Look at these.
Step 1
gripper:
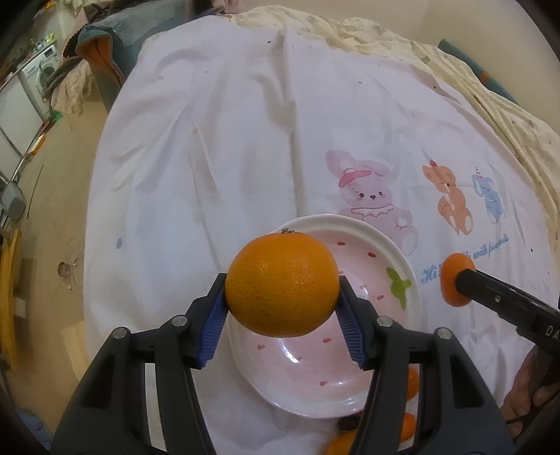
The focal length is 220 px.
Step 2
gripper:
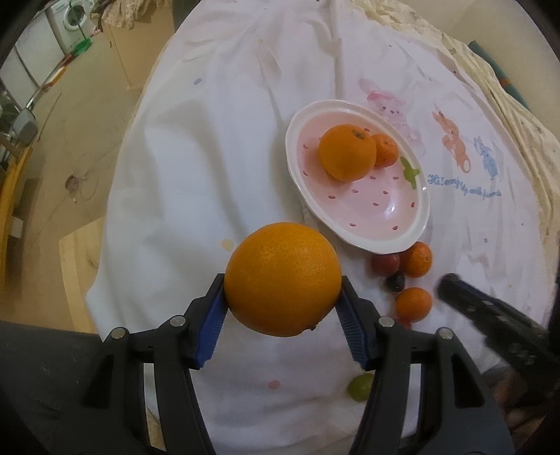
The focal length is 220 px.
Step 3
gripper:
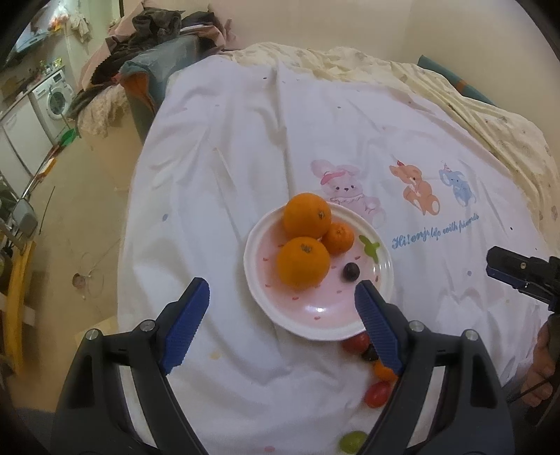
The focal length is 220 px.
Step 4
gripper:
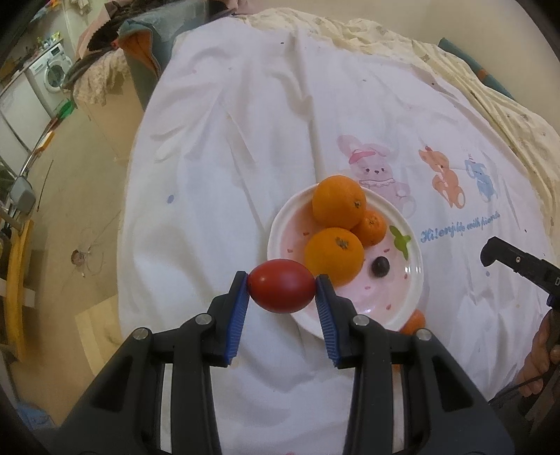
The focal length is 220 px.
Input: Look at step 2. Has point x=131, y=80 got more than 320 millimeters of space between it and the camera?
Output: yes
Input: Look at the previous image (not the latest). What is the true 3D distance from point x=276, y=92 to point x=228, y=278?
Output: approx 472 millimeters
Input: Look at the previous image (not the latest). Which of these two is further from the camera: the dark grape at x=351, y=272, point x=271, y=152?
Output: It's point x=271, y=152.
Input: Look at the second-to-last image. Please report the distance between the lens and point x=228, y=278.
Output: Its depth is about 243 millimeters.
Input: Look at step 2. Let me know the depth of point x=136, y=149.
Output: About 178 millimeters from the camera.
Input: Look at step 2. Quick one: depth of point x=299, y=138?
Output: About 215 millimeters from the camera.
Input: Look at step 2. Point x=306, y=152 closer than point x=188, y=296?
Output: no
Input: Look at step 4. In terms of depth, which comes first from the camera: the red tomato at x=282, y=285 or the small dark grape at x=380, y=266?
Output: The red tomato is closer to the camera.
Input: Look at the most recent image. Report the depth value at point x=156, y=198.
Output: I'd say 217 millimeters.
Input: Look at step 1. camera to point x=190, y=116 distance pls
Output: Point x=190, y=116 sits about 256 millimeters away.
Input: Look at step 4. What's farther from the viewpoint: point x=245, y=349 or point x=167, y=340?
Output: Point x=245, y=349 is more distant.
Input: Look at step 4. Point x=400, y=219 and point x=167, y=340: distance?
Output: Roughly 286 millimeters in a straight line.
